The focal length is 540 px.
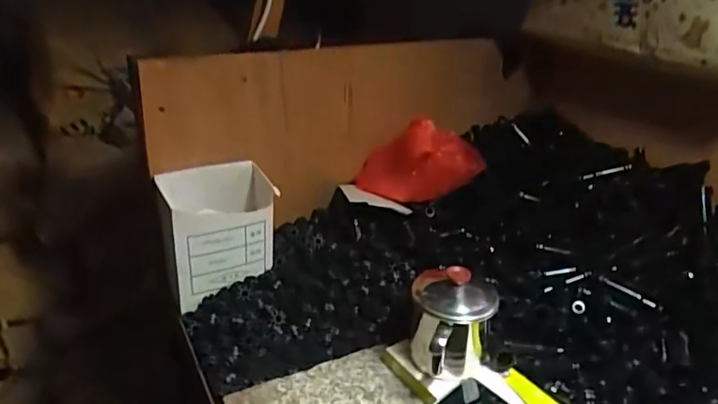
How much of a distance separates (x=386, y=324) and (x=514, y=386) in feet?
0.49

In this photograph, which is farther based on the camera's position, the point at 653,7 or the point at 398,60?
the point at 398,60

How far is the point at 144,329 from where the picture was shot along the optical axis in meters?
1.03

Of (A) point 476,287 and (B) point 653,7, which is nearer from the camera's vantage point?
(A) point 476,287

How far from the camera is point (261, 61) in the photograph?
0.60 metres

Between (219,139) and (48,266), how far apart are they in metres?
0.59

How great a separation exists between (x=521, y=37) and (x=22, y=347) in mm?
1062

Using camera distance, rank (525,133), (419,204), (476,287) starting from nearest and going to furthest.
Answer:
(476,287)
(419,204)
(525,133)

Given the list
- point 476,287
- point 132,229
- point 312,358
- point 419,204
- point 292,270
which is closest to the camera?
point 476,287

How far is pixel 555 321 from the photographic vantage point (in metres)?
0.57

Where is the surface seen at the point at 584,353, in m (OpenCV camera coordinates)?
(0.235, 0.158, 0.562)

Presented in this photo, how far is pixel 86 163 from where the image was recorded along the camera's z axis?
1014mm

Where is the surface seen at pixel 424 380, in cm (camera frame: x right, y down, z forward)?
(6.4, 17.4, 52.7)

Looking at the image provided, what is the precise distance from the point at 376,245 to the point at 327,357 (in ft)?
0.53

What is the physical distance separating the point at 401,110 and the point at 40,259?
73.6 cm

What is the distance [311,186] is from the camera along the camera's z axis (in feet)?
2.31

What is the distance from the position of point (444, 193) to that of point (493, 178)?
74 mm

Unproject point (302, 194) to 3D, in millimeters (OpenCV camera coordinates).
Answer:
(-74, -10, 704)

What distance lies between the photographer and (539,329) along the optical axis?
0.57 meters

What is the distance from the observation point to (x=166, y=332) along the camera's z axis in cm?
101.9

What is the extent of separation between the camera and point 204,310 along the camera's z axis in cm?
62.5

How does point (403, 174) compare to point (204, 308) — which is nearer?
point (204, 308)

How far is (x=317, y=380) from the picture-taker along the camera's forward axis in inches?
21.60
